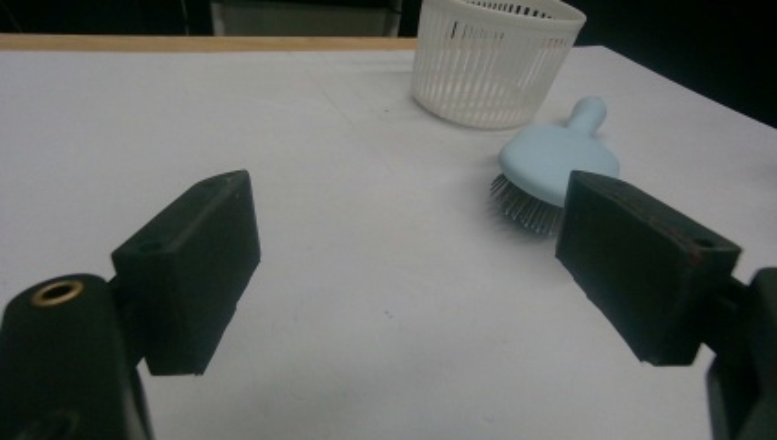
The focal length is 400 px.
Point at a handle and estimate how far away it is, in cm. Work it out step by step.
Location: (589, 112)
Opposite edges: (574, 107), (602, 121)
Size in pixels = √((602 - 574)² + (121 - 107)²) = 31 px
Real size ≈ 2.7 cm
Depth = focal length · real size / size in pixels = 400 · 2.7 / 31 = 34.8 cm
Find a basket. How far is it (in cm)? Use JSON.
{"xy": [495, 43], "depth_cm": 29.3}
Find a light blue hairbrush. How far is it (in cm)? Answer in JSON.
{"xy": [552, 151], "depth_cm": 25.2}
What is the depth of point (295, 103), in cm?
32.7
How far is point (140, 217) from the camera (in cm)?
20.1
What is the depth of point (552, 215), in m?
0.244
